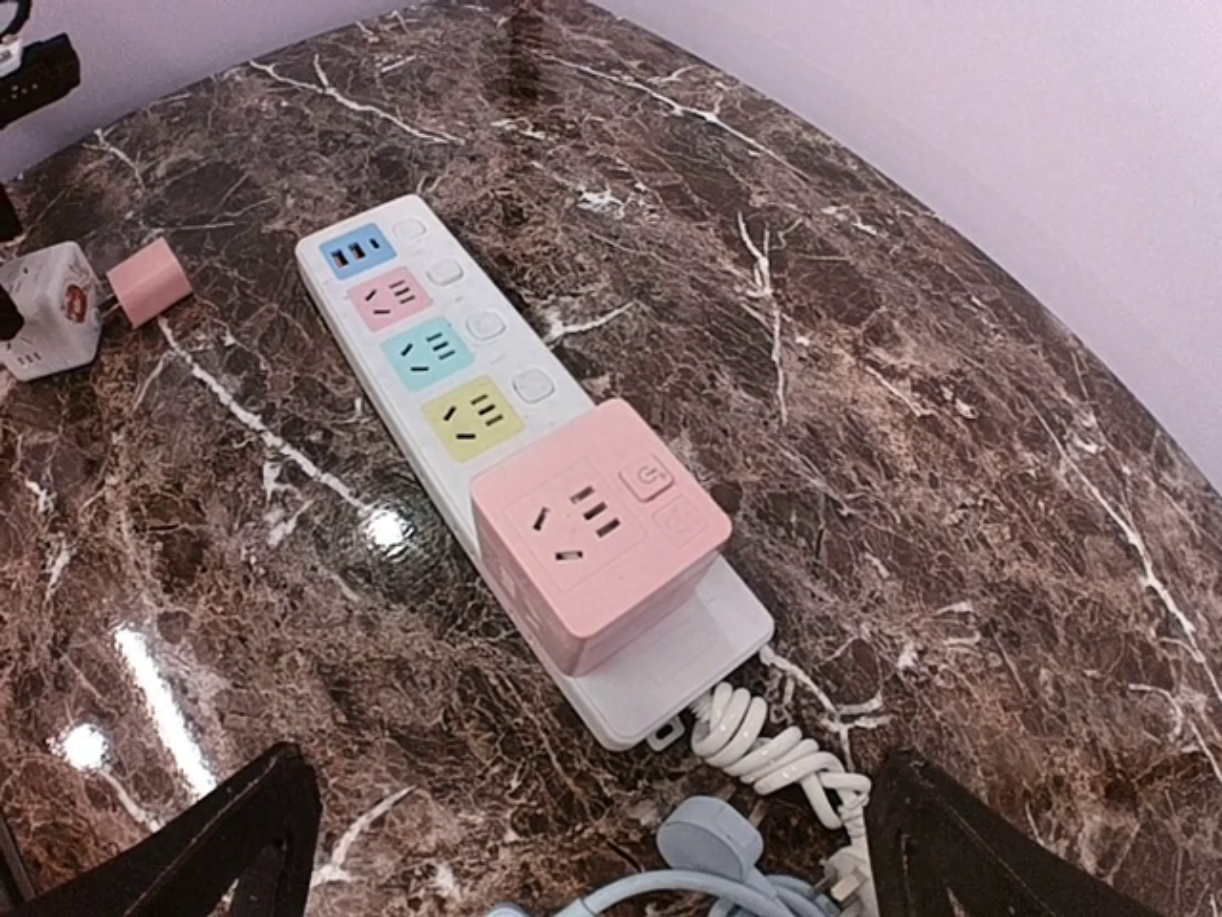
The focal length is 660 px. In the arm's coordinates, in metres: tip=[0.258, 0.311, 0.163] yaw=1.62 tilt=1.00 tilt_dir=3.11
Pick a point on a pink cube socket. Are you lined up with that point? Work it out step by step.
Pink cube socket: at (600, 533)
Where the gripper would land, going straight down: (547, 810)
Gap right in the image ≈ 0.009 m
Gap up in the image ≈ 0.076 m
Image right, in the arm's axes = (cos(yaw), sin(yaw)) = (cos(1.62), sin(1.62)) = (-0.049, 0.999)
Image up, in the arm's axes = (-sin(yaw), cos(yaw)) = (-0.999, -0.049)
Move = gap right * image right + gap up * image up = 0.009 * (-0.049, 0.999) + 0.076 * (-0.999, -0.049) = (-0.076, 0.005) m
Goal = tip + move = (0.258, 0.311) + (-0.076, 0.005) = (0.182, 0.316) m
Distance to move = sqrt((-0.076)^2 + 0.005^2) = 0.076 m
Lined up (within 0.02 m)? 0.076 >= 0.02, so no
